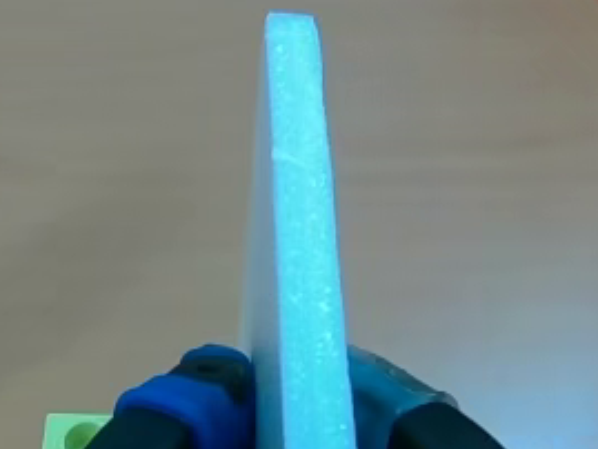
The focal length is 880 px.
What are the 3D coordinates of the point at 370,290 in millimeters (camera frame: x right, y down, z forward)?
(23, 22, 293)

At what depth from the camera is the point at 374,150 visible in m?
0.342

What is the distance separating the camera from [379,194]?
325 mm

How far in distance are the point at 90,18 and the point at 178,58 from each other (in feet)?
0.161

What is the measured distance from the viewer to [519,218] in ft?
1.053

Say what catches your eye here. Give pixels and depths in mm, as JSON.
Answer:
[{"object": "white card", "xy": [299, 330], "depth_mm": 94}]

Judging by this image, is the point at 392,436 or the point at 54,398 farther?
the point at 54,398

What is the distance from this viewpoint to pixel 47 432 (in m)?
0.243

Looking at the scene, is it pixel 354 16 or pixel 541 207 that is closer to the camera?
pixel 541 207

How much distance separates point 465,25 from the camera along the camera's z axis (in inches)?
15.94

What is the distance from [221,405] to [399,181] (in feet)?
0.757

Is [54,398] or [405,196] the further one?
[405,196]

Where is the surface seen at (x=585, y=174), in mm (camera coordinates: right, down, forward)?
(105, -17, 341)

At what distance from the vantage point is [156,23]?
1.277 ft

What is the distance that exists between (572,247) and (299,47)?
0.213m

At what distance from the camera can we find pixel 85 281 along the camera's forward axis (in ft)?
0.936

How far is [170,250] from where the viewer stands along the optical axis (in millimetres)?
298

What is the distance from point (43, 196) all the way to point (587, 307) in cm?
19.0
